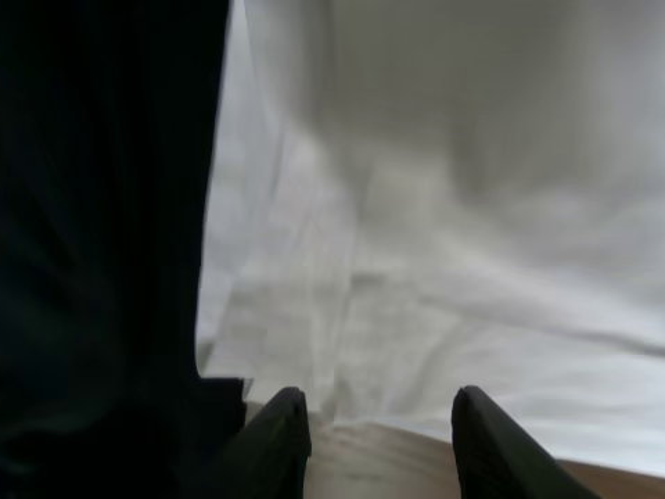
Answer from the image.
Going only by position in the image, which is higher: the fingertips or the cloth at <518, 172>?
The cloth at <518, 172>
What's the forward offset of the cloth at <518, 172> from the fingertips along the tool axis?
~0.076 meters
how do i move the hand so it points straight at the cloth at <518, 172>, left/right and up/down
Right by 0.047 meters / up by 0.029 meters
